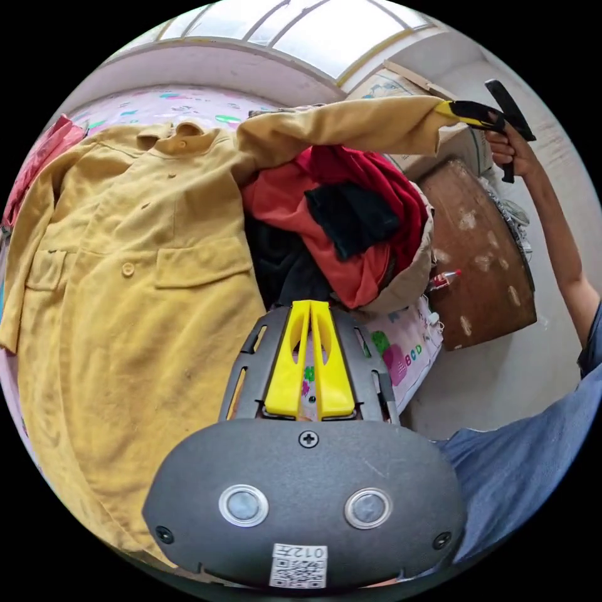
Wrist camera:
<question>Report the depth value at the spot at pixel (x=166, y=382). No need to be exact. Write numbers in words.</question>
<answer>Seventeen centimetres.</answer>
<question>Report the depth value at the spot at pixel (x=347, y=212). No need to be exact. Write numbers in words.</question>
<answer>Thirty-two centimetres.</answer>
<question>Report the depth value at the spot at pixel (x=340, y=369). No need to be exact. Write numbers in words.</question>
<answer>Eight centimetres.</answer>
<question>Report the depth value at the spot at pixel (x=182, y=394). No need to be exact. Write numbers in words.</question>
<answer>Eighteen centimetres.</answer>
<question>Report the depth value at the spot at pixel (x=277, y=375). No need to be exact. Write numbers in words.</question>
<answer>Seven centimetres.</answer>
